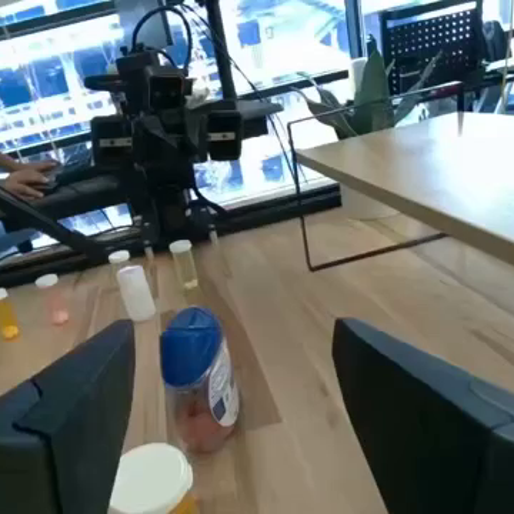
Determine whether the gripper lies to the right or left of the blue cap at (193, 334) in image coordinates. Right.
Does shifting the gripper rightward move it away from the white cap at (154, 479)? Yes.
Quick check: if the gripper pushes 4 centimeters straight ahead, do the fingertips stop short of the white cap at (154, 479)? Yes.
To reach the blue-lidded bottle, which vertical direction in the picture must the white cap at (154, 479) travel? Up.
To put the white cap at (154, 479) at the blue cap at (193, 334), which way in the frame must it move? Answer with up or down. Up.
